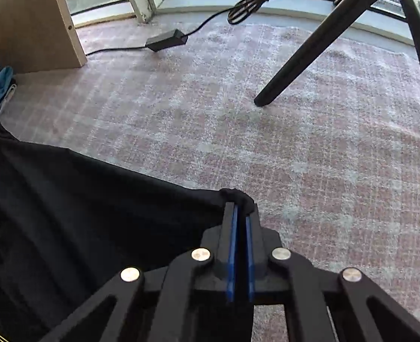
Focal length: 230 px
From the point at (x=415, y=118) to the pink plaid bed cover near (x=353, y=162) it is 11.0 cm.
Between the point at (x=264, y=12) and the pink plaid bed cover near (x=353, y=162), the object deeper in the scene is the point at (x=264, y=12).
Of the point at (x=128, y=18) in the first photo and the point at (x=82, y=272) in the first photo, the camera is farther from the point at (x=128, y=18) in the first photo.
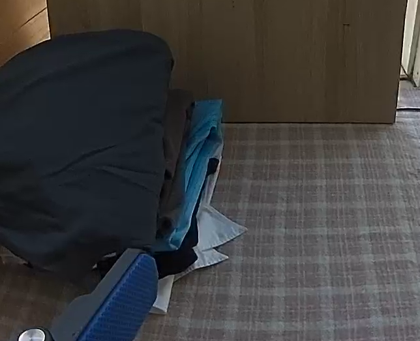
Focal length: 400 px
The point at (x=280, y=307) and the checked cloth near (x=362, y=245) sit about 11.9 cm from each other.
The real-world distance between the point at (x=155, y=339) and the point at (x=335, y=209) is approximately 25.6 cm.
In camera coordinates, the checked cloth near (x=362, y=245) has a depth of 42.1 cm.
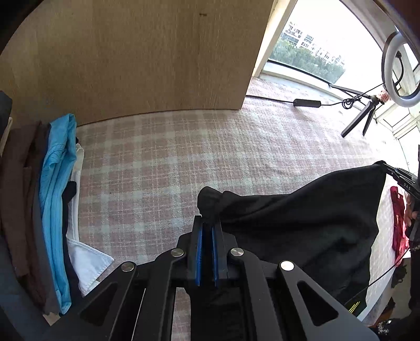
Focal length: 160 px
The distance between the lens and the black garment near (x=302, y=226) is 17.3 cm.
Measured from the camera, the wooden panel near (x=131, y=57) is 14.4 cm away.
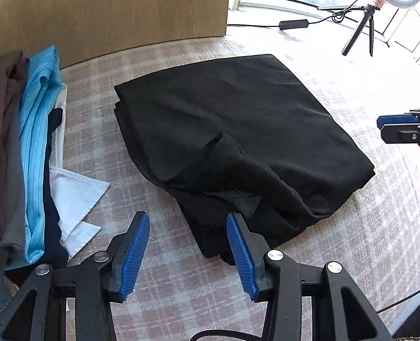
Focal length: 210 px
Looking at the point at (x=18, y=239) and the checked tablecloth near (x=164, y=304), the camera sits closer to the point at (x=18, y=239).
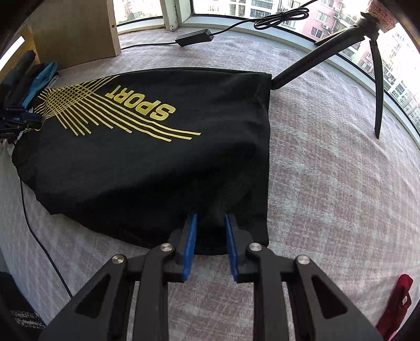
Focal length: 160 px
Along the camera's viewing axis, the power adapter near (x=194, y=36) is 18.6 cm out.
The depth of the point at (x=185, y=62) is 19.9 cm.
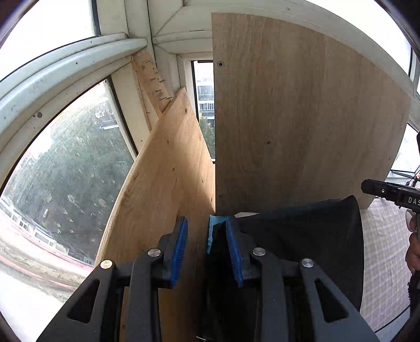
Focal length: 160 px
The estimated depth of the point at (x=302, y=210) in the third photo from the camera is 17.3 cm.
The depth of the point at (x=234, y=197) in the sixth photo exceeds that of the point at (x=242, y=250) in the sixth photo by 19.9 cm.
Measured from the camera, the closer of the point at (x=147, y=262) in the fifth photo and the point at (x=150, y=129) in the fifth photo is the point at (x=147, y=262) in the fifth photo.
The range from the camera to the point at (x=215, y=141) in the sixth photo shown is 21.1 cm.
